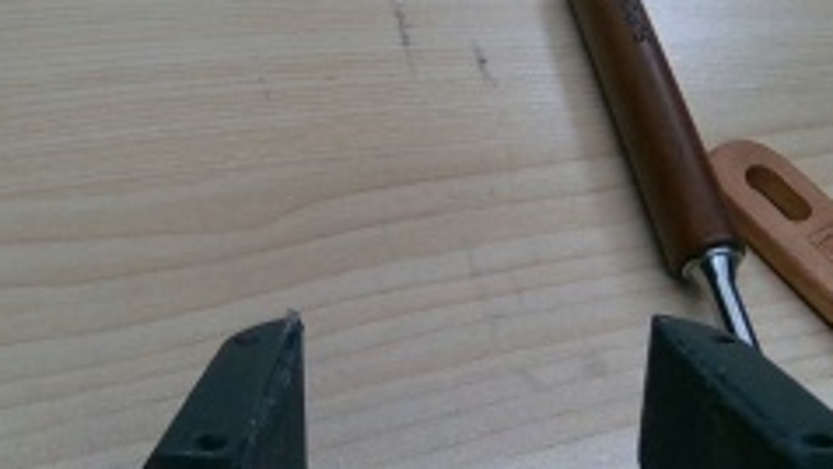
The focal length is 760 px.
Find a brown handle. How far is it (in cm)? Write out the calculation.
Location: (645, 99)
Edge pixels: (609, 109), (678, 84)
Span in pixels = sqrt((678 - 609)^2 + (109 - 84)^2) = 73 px
Actual span ≈ 1.9 cm
Distance = focal length * actual span / span in pixels = 760 * 1.9 / 73 = 19.8 cm
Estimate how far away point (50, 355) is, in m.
0.166
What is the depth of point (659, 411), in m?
0.099
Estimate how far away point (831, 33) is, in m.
0.246
